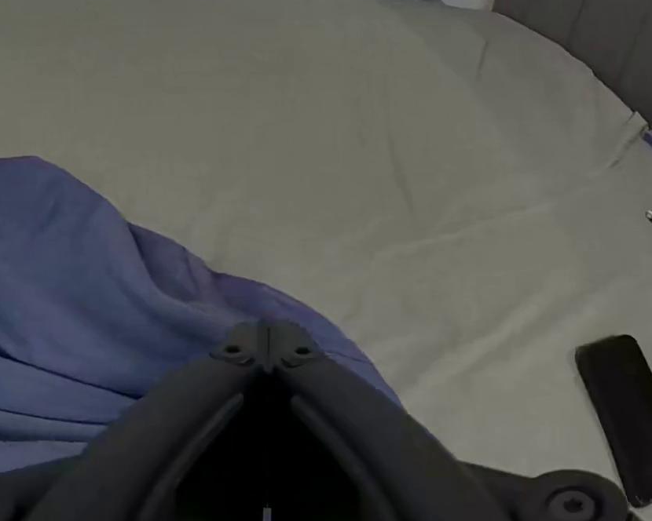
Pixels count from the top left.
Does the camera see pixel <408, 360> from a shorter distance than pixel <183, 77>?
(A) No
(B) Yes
B
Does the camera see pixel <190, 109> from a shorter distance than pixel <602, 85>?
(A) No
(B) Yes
B
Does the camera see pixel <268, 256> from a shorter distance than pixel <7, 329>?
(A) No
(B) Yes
A
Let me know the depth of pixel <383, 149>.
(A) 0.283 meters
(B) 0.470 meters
B
